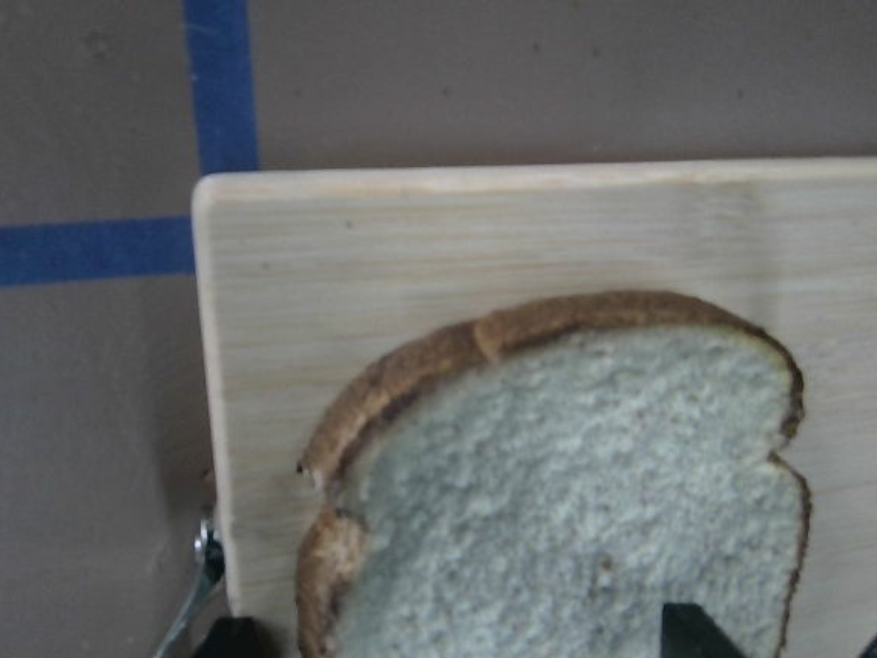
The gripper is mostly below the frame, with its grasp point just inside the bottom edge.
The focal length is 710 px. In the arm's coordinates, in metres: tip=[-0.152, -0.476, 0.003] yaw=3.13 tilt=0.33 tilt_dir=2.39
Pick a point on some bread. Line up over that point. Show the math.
Bread: at (568, 506)
Spot straight below the gripper: (454, 629)
Error right in the picture ≈ 0.015 m
Error up in the picture ≈ 0.040 m
Picture right, in the arm's axes = (cos(yaw), sin(yaw)) = (cos(3.13), sin(3.13)) = (-1.000, 0.012)
Picture up, in the arm's axes = (-sin(yaw), cos(yaw)) = (-0.012, -1.000)
Move = error right × picture right + error up × picture up = 0.015 × (-1.000, 0.012) + 0.040 × (-0.012, -1.000) = (-0.015, -0.040) m
Target = tip + move = (-0.152, -0.476) + (-0.015, -0.040) = (-0.167, -0.516) m
Length of the move = √((-0.015)² + (-0.040)²) = 0.043 m
Already lined up (within 0.02 m)? 0.043 ≥ 0.02, so no
